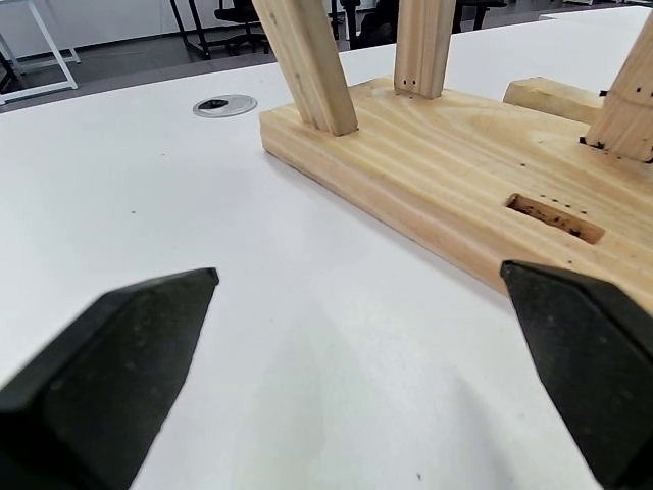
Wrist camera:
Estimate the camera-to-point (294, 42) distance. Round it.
It's roughly 18 cm from the lens.
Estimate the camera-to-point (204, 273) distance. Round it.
It's roughly 9 cm from the lens.
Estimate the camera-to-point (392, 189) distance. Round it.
It's roughly 17 cm from the lens.
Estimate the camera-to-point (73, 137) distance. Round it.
It's roughly 28 cm from the lens.
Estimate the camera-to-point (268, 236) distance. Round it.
It's roughly 18 cm from the lens.
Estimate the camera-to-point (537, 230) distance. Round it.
It's roughly 14 cm from the lens.
